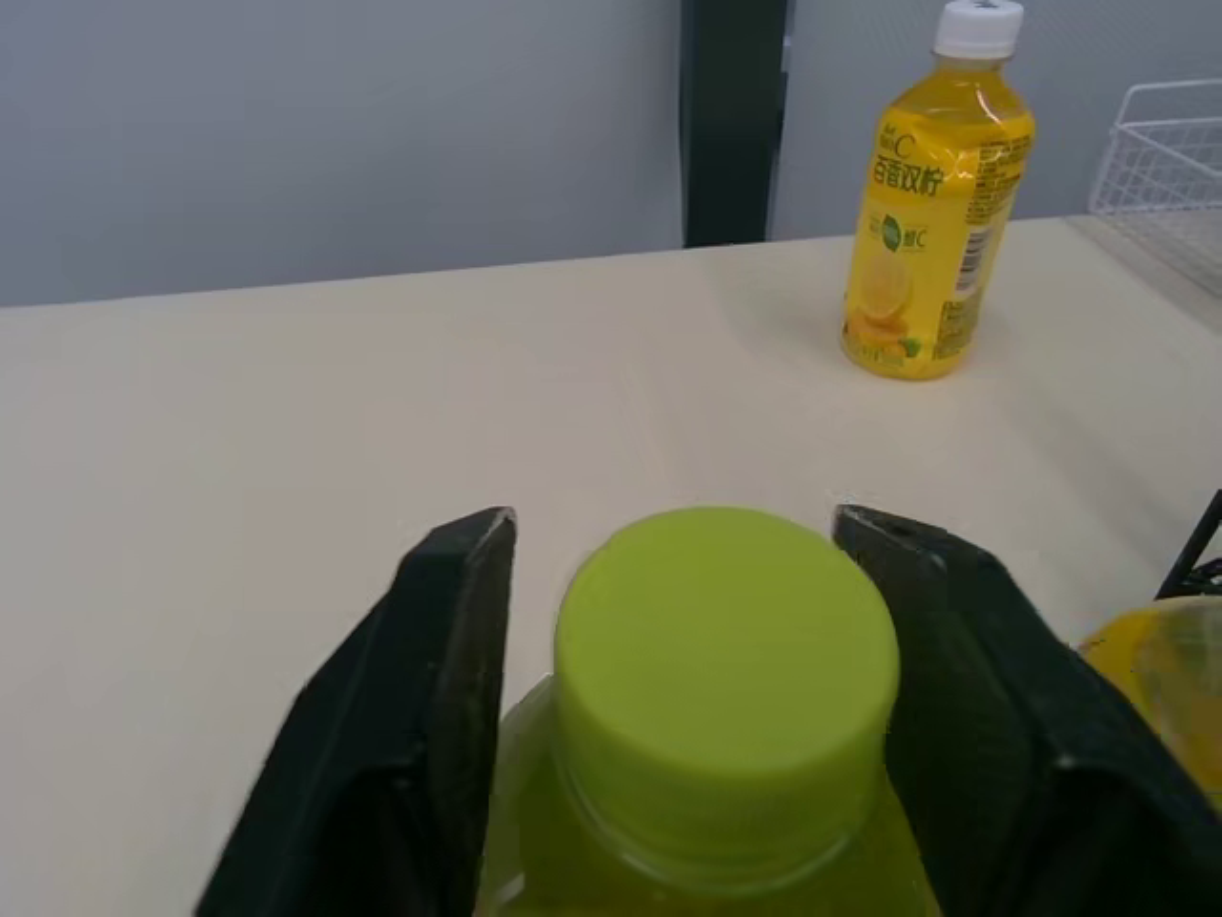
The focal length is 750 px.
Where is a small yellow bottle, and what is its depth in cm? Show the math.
Location: (951, 142)
Endpoints: (868, 165), (1011, 207)
Apparent size = sqrt((1011 - 868)**2 + (207 - 165)**2) = 149 px
Actual size ~ 6.4 cm
Depth = focal length * actual size / apparent size = 750 * 6.4 / 149 = 32.2 cm
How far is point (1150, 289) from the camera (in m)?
0.435
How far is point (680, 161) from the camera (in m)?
0.622
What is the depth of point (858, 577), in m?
0.073
